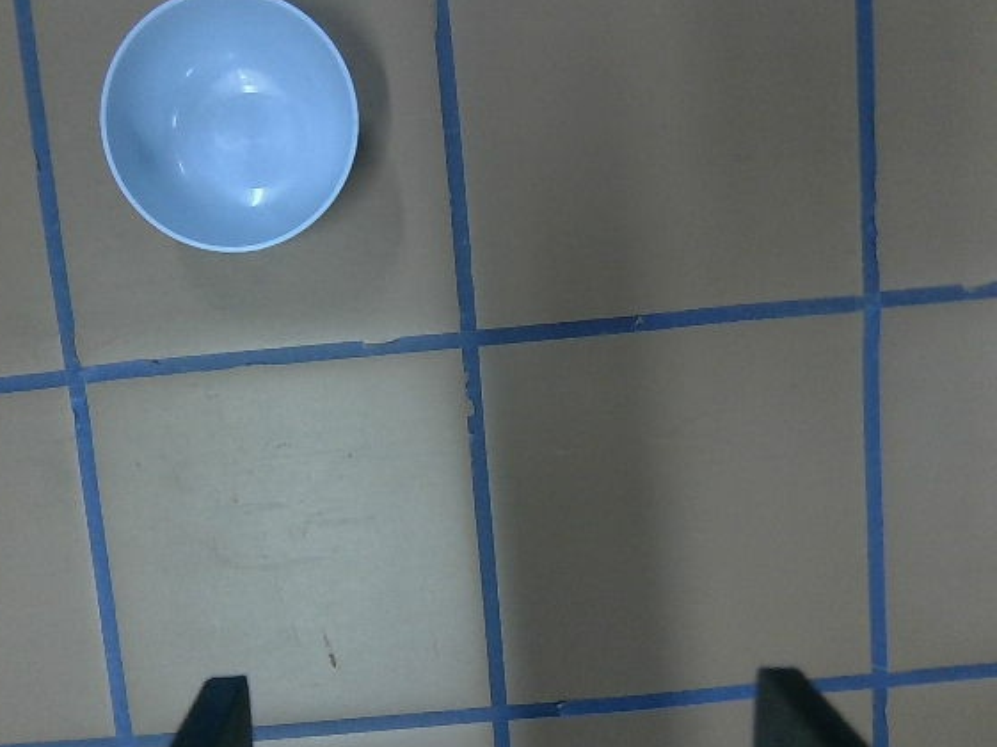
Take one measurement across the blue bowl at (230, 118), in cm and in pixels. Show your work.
Physical size ≈ 13.6 cm
Edges: (100, 120), (359, 120)
Size in pixels = 359 - 100 = 259 px
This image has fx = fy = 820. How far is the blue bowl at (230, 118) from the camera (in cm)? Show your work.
Depth = focal length × physical size / size in pixels = 820 × 13.6 / 259 = 43.1 cm
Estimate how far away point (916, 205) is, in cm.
48.5
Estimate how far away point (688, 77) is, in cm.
47.8
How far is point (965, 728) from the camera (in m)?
0.52
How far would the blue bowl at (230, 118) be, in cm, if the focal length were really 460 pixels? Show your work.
Depth = focal length × physical size / size in pixels = 460 × 13.6 / 259 = 24.2 cm
